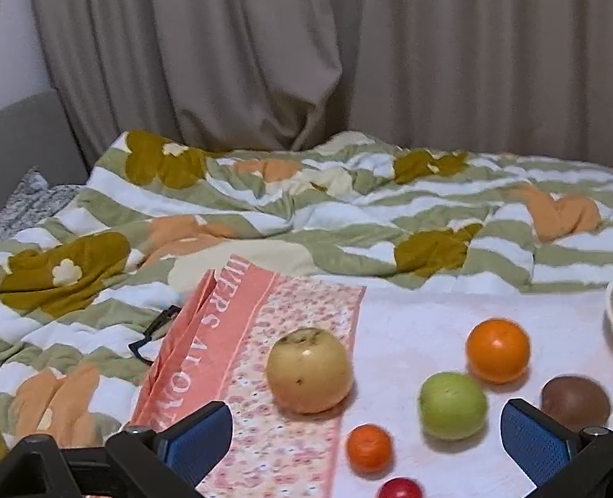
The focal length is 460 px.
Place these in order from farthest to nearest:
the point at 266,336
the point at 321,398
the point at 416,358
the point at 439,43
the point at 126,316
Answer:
the point at 439,43, the point at 126,316, the point at 266,336, the point at 416,358, the point at 321,398

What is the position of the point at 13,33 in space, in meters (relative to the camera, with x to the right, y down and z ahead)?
(-1.075, -0.802, 1.293)

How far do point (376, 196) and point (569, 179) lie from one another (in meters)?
0.566

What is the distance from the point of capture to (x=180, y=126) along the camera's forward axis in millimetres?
1520

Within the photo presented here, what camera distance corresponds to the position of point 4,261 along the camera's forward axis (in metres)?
0.865

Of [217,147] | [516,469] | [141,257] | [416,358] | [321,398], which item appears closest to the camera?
[516,469]

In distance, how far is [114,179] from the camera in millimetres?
1155

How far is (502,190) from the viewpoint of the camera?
106.3 centimetres

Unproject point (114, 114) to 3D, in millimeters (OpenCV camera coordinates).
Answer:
(-714, -505, 1564)

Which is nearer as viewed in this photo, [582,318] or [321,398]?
[321,398]

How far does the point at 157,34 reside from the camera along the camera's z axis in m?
1.374

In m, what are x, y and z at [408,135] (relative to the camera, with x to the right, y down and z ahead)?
(0.344, -0.399, 1.547)

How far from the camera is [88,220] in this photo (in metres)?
1.090

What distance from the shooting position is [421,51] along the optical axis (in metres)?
1.373

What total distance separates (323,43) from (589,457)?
1.387m

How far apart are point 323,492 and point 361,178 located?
0.990m

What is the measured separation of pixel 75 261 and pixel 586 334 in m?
0.987

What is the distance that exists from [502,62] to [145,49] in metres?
1.167

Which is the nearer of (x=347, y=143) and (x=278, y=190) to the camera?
(x=278, y=190)

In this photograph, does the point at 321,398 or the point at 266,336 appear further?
the point at 266,336

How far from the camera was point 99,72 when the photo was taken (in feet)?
4.901

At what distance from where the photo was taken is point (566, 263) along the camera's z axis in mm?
840

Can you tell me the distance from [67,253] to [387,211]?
29.57 inches
